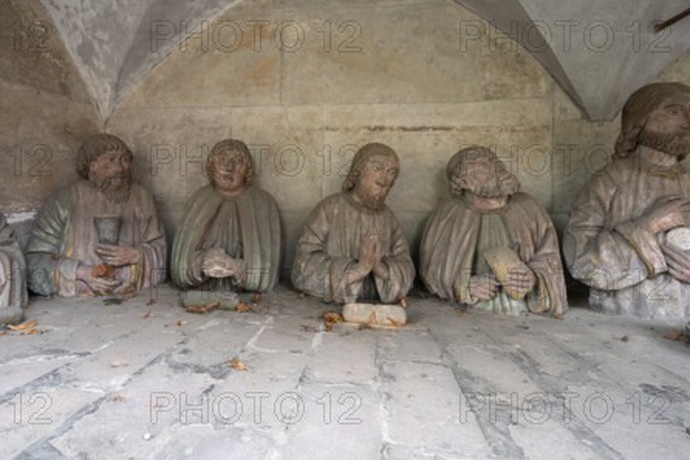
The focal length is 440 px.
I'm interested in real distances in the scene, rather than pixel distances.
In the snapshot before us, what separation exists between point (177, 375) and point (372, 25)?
427 centimetres

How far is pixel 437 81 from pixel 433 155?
0.83 m

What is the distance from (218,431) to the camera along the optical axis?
6.06 ft

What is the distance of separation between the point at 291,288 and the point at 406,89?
2.55 m

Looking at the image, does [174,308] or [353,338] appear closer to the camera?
[353,338]

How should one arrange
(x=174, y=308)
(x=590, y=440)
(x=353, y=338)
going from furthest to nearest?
(x=174, y=308)
(x=353, y=338)
(x=590, y=440)

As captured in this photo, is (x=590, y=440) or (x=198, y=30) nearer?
(x=590, y=440)

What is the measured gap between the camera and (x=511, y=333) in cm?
344

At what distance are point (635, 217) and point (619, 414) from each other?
2.45 metres

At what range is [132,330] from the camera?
307 cm

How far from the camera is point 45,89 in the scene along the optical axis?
440 cm

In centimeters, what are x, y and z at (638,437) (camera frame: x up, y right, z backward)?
(-84, 119, -201)

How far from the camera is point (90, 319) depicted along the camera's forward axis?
10.8 feet

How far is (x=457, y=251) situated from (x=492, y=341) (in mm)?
1083

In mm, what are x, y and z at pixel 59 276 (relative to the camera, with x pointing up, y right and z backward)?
(-422, -2592, -3835)

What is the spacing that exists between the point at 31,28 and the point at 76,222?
85.5 inches

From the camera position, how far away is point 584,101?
16.0ft

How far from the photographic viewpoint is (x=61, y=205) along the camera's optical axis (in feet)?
13.2

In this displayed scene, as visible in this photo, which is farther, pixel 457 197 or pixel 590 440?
pixel 457 197

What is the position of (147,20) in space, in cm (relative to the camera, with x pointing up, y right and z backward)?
(232, -219, -461)

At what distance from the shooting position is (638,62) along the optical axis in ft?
15.2

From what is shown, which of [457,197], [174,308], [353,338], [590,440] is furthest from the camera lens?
[457,197]

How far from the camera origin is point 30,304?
3595 mm
